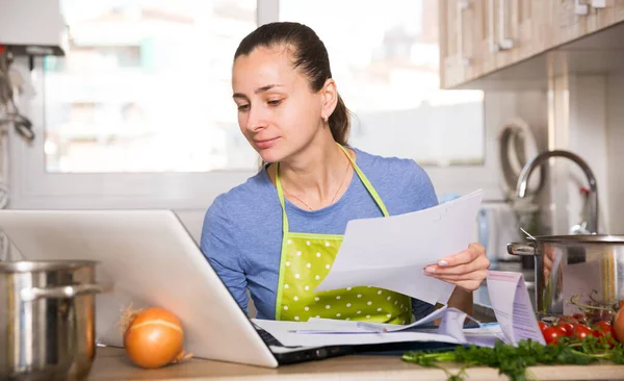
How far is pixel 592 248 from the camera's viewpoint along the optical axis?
3.97ft

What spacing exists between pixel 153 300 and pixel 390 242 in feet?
1.03

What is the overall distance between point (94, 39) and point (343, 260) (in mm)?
2479

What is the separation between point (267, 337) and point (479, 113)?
8.33ft

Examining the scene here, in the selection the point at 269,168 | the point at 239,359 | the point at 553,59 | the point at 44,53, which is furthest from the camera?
the point at 44,53

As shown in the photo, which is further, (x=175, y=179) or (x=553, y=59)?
(x=175, y=179)

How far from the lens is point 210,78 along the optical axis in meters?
3.23

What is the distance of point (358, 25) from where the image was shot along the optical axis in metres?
3.33

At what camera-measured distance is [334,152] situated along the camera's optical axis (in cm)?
168

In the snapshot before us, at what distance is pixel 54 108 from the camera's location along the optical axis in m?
3.19

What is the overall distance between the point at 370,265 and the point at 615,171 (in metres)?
2.00

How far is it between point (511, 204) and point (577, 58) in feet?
3.00

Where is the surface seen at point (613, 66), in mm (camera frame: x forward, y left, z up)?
(2631, -1001, 413)

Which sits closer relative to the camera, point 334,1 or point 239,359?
point 239,359

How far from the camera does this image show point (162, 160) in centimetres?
323

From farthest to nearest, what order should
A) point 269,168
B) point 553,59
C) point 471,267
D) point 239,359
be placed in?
point 553,59 > point 269,168 > point 471,267 > point 239,359

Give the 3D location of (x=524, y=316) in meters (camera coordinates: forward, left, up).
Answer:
(1.01, -0.27, -0.16)

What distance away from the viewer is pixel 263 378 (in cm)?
88

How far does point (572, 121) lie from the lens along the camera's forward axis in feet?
9.55

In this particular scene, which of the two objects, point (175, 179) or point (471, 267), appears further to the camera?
point (175, 179)

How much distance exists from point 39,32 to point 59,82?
46 centimetres

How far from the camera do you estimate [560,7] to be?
6.93ft

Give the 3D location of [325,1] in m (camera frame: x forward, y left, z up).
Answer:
(3.31, -0.05, 0.79)
